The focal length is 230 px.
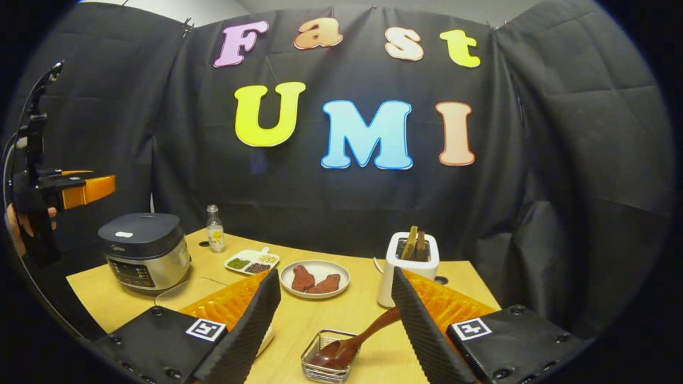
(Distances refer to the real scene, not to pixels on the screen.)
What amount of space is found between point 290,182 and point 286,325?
26.03 inches

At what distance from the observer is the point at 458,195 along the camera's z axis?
2.965 ft

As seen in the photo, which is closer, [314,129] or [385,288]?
[385,288]

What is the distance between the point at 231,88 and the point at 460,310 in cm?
120.5

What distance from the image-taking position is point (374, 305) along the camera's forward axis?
52.6cm

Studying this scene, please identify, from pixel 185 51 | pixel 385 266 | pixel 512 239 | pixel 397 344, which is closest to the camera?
pixel 397 344

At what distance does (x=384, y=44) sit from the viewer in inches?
33.81

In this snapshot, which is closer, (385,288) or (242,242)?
(385,288)

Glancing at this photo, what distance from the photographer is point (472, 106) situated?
85.4 centimetres

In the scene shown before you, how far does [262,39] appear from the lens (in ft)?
2.937

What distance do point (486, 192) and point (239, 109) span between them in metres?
1.192

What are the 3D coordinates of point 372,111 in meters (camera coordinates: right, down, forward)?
(0.132, -0.382, 0.896)

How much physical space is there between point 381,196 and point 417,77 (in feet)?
2.072

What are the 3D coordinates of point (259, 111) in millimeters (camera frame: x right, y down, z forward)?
(-371, -409, 924)

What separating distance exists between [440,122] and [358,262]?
725 millimetres

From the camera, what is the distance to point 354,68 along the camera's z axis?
0.881 m

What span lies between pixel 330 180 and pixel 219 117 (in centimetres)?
64.7

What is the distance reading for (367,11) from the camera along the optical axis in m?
0.853

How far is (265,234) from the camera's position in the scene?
991 mm

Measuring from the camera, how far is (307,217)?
3.169ft

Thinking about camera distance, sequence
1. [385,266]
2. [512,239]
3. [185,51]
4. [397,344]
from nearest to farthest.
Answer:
[397,344], [385,266], [512,239], [185,51]

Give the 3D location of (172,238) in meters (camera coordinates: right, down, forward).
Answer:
(-0.441, 0.148, 0.468)

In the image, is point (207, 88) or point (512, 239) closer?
point (512, 239)
